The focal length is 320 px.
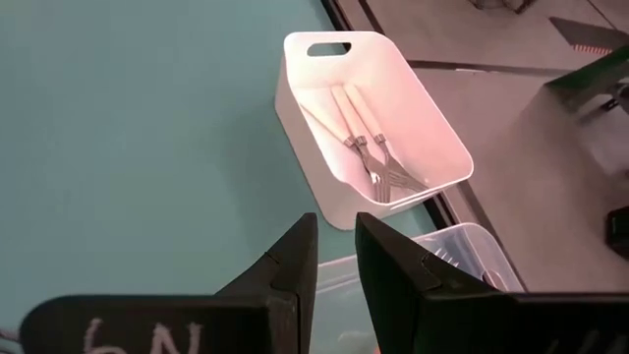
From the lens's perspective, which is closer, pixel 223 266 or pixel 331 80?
pixel 223 266

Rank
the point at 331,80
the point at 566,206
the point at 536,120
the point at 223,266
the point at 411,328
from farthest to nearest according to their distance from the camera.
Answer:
the point at 536,120 > the point at 566,206 > the point at 331,80 > the point at 223,266 > the point at 411,328

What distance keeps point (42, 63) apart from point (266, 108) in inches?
8.48

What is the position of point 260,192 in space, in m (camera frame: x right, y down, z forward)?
(-0.050, 0.017, 0.308)

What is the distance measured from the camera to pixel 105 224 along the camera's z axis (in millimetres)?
250

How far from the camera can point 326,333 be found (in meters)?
0.261

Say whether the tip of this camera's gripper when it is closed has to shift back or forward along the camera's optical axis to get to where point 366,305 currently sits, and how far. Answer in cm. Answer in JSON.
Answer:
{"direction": "forward", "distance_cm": 17.5}

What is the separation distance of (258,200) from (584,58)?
3.767 metres

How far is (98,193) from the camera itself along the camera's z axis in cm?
25.9

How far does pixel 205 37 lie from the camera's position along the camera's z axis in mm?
385

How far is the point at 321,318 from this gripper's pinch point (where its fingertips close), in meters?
0.187

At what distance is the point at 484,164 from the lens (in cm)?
175.0

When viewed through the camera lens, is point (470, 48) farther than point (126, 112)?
Yes

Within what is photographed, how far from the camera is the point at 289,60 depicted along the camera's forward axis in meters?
0.311

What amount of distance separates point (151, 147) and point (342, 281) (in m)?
0.214

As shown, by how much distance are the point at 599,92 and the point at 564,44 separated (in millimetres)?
983

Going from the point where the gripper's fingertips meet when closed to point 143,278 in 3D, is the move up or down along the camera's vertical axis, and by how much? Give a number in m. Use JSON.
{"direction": "down", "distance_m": 0.060}

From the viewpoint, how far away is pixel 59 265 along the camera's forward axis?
226mm

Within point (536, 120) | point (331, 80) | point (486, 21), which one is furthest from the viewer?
point (486, 21)

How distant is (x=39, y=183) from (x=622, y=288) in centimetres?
231.2

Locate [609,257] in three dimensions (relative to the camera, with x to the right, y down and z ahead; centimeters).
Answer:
(159.1, 44.2, 169.4)

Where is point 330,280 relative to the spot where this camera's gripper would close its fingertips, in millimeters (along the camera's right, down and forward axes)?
(5, 76, 177)

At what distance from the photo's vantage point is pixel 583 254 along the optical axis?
1646 mm

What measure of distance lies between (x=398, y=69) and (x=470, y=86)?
203.0 cm

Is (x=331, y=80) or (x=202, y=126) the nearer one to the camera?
(x=202, y=126)

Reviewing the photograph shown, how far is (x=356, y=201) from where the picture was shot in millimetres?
258

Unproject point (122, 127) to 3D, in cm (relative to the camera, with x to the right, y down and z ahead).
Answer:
(-17.7, -4.4, 29.4)
